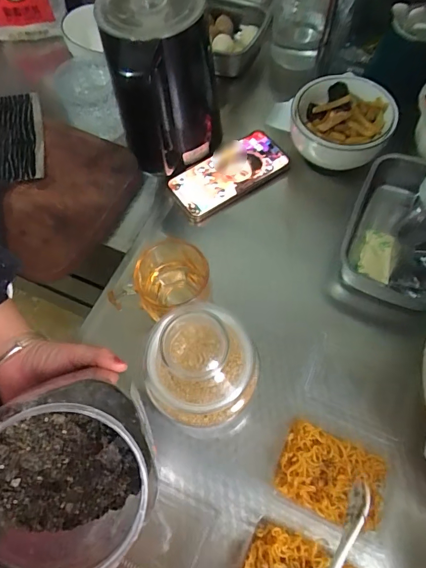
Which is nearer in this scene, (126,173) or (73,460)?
(73,460)

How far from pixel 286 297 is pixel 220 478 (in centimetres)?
74.0

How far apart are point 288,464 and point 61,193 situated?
0.416 meters

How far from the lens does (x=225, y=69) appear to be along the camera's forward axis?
61.7 centimetres

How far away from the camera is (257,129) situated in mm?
569

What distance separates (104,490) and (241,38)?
2.204ft

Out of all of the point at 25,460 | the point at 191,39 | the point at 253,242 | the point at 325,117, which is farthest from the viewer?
the point at 253,242

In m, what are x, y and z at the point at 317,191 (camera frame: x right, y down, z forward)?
(0.156, -0.137, 0.594)

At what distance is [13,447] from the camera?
29.3cm

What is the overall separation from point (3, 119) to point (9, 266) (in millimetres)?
361

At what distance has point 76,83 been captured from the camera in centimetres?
56.2

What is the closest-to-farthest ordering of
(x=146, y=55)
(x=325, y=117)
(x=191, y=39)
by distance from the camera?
1. (x=146, y=55)
2. (x=325, y=117)
3. (x=191, y=39)

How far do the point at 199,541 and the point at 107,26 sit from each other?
1.680 ft

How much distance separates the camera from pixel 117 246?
1.698ft

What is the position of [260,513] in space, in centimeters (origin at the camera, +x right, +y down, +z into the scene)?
(4.4, 21.5, 37.4)

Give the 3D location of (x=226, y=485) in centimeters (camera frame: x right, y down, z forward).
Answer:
(1.4, 19.7, 39.1)

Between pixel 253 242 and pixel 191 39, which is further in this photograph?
pixel 253 242

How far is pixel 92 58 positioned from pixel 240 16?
10.03 inches

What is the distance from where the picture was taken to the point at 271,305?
1.117 metres

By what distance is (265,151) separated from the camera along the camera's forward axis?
1.807ft

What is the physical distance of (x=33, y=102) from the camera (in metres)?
0.601

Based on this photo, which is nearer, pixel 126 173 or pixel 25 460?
pixel 25 460

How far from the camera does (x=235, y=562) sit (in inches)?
14.12
